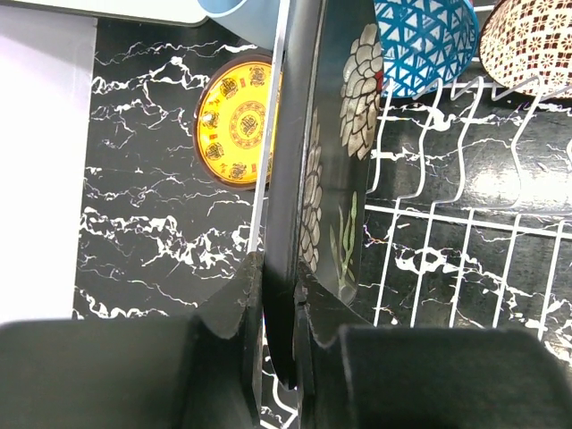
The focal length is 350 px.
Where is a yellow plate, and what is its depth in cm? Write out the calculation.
Position in the image: (231, 109)
Opposite edges: (223, 181), (237, 61)
Size in pixels = √((237 − 223)² + (181 − 61)²) = 121 px
Real size ≈ 13.9 cm
Depth = focal length × real size ÷ size in pixels = 350 × 13.9 ÷ 121 = 40.2 cm
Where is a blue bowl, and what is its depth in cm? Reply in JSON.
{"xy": [430, 36], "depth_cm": 24.2}
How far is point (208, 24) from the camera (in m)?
0.44
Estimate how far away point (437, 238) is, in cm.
31.1
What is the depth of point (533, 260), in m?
0.28
